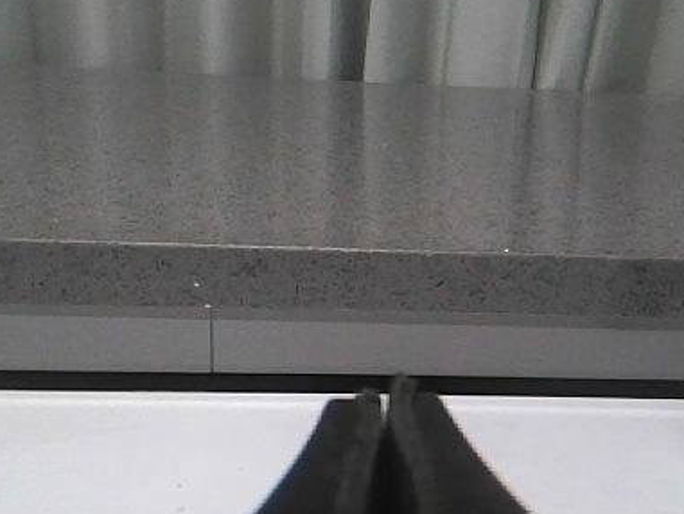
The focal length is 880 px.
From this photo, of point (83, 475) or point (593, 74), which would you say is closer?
point (83, 475)

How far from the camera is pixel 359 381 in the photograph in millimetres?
553

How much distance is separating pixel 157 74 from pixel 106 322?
62.4 centimetres

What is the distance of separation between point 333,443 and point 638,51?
1153 mm

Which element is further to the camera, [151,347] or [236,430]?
[151,347]

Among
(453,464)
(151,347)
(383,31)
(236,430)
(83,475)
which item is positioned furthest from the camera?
(383,31)

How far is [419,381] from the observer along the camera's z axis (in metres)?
0.55

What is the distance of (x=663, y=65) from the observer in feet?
3.80

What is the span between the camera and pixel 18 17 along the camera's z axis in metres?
1.10

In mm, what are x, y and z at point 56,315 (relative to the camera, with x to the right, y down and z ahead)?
(-169, 34, 532)

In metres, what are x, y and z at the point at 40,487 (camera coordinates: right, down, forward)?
(-0.150, 0.115, 0.449)

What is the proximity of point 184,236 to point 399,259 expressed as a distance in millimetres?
128

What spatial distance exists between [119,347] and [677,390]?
1.149ft

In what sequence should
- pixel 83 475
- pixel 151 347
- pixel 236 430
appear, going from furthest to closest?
pixel 151 347 > pixel 236 430 > pixel 83 475

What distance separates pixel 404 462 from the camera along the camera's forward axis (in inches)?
3.93

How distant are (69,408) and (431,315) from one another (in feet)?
0.72

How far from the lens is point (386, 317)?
529 mm

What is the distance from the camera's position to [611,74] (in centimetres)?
113.3

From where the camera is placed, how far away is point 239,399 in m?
0.54

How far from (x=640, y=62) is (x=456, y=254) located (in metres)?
0.77

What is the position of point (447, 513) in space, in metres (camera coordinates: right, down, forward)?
(0.010, 0.025, 0.087)

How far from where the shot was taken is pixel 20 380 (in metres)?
0.55
